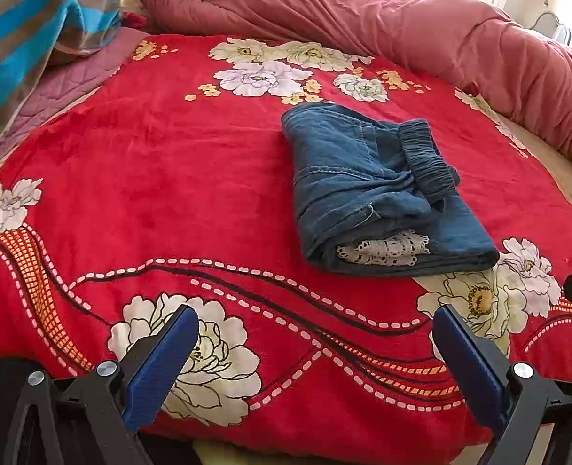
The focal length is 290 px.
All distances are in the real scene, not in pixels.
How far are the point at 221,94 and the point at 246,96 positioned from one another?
0.126 ft

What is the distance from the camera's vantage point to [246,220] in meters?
0.233

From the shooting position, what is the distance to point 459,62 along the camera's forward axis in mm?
543

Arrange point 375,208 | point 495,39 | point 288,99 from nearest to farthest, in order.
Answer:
point 375,208, point 288,99, point 495,39

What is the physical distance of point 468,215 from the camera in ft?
0.814

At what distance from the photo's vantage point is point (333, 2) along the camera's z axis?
54.1cm

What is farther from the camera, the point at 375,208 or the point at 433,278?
the point at 433,278

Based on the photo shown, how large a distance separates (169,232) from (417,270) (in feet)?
0.649

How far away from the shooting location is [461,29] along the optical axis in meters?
0.519

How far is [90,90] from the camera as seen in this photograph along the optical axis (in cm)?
42.3

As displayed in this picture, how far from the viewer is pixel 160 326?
0.530 ft

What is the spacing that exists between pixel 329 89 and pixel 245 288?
0.378 m

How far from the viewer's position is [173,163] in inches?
10.87

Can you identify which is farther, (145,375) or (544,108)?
(544,108)

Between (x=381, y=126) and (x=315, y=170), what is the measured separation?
12.6 cm

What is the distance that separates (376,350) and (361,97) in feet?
1.373

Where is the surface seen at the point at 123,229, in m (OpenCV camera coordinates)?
(-0.134, -0.002, 0.212)

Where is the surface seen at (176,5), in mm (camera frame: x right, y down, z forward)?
(-309, -594, 551)

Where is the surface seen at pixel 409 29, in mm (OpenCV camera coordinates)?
(283, -490, 524)

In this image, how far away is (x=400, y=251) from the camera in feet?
0.650

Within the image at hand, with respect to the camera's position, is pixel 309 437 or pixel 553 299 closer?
pixel 309 437

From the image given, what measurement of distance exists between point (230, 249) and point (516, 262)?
11.00 inches

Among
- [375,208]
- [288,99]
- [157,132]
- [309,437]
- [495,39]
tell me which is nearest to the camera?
[309,437]
